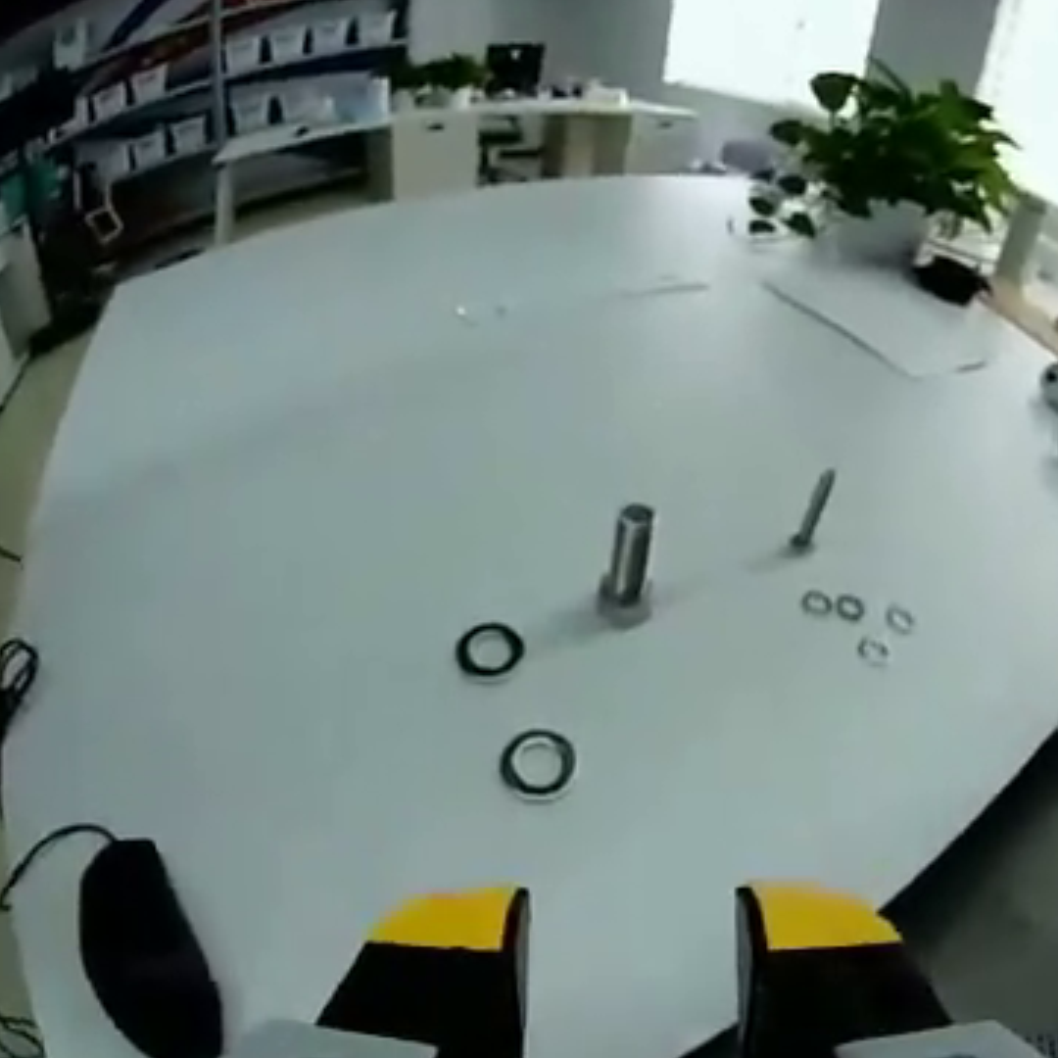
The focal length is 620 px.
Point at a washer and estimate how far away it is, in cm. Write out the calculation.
Location: (530, 739)
Edges: (501, 765), (574, 765)
Size in pixels = 574 - 501 = 73 px
Real size ~ 3.4 cm
Depth = focal length * real size / size in pixels = 620 * 3.4 / 73 = 28.9 cm
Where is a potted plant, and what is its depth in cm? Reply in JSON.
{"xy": [894, 157], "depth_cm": 67.7}
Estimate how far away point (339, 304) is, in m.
0.569
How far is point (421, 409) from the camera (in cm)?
44.6
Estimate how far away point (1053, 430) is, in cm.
56.5
